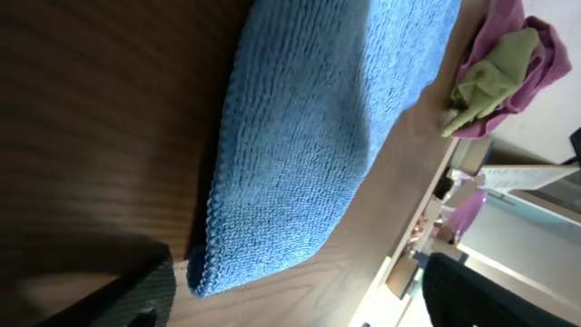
How much distance lies between the surface at (58, 183) and the surface at (293, 298), point to point in cm? Leave out the unit.
Answer:
22.2
I'd like to know which is nearer the camera: the surface at (359, 86) or the surface at (73, 266).
Answer:
surface at (73, 266)
So how far is the surface at (327, 265) from the surface at (310, 229) in cm? Leave out the unit.
Answer:
18.8
What's the length of the vector from the surface at (534, 203) to the surface at (359, 86) in cm? Leave out the unit.
Answer:
223.3
checking depth order, the surface at (58, 183) or the surface at (327, 265) nearer the camera?
Answer:
surface at (58, 183)
I want to know how far the surface at (534, 203) is from the camera. Use cm. Leave out the unit.
Answer:
178.6
which one closer to camera, the surface at (293, 298) or the surface at (310, 229)?
Answer:
surface at (310, 229)
